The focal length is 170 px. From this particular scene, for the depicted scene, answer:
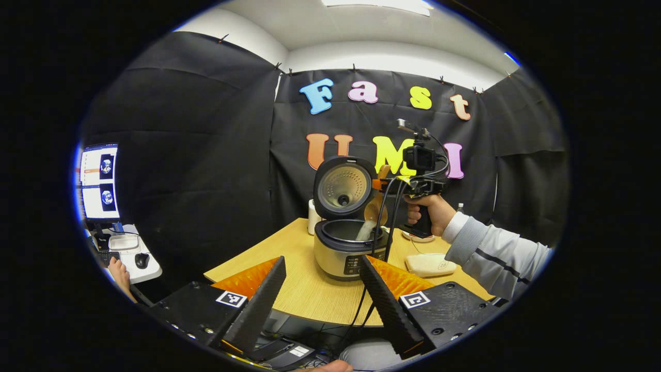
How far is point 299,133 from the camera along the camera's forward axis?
43.37 inches

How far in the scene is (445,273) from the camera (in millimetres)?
374

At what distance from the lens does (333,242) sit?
15.97 inches

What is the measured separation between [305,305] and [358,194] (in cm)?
42.8

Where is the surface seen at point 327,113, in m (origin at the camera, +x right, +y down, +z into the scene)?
(-0.006, -0.603, 1.087)

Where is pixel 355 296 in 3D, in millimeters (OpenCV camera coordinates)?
(69, 316, 329)

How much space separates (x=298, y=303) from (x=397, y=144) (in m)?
1.132

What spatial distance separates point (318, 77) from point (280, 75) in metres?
0.348

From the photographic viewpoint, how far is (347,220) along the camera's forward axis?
551mm

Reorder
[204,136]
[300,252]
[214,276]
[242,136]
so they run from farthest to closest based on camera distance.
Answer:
[242,136] > [204,136] > [300,252] > [214,276]

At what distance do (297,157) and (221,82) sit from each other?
31.14 inches

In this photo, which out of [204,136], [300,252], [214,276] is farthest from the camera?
[204,136]

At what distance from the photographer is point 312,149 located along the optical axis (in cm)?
110.1

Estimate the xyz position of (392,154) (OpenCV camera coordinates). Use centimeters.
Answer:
(44.1, -25.3, 105.1)

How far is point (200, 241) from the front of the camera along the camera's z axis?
25.53 inches

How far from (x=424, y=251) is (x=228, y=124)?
1254 millimetres

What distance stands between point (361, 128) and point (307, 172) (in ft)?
1.708

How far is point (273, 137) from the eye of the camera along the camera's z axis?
42.85 inches

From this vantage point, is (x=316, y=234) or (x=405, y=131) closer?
(x=316, y=234)

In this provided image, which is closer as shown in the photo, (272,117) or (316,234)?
(316,234)

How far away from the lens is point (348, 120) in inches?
42.35

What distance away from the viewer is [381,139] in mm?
1055

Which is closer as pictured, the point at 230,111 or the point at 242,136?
the point at 230,111
